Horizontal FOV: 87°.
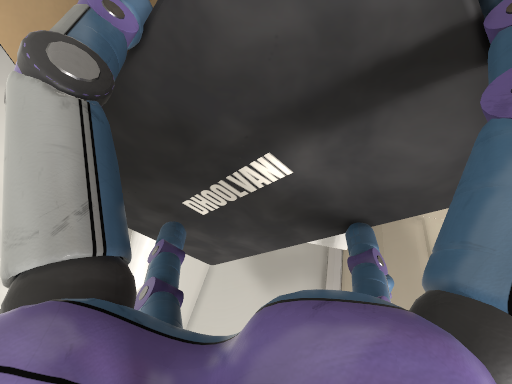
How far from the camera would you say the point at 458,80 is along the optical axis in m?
0.112

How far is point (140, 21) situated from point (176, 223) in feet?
0.487

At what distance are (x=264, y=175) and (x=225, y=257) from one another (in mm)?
173

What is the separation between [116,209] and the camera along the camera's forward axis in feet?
0.208

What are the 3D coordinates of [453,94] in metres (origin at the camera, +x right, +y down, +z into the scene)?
(0.086, -0.042, 0.117)

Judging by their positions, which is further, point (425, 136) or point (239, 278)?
point (239, 278)

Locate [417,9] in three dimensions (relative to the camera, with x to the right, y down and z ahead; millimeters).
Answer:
(57, -64, 94)

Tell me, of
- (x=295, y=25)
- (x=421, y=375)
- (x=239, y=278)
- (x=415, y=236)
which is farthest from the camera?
(x=415, y=236)

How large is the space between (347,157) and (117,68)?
122 millimetres

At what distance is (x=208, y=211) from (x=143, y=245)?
0.222m

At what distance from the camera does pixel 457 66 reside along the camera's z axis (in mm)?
107

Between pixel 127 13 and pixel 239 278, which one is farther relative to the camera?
pixel 239 278

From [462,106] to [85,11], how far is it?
153mm

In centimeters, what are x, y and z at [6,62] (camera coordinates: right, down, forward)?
(-26.3, -13.7, 28.4)

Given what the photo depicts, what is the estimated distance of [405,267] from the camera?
3.427 ft

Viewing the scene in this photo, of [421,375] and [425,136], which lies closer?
[421,375]

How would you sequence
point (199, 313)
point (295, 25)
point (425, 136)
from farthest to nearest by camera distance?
point (199, 313), point (425, 136), point (295, 25)

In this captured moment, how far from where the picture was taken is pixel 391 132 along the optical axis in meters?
0.138

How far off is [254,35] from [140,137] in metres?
0.101

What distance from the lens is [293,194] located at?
7.74 inches

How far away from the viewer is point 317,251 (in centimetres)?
109.6

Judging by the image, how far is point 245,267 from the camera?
1062 mm

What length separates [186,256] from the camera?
0.832 metres
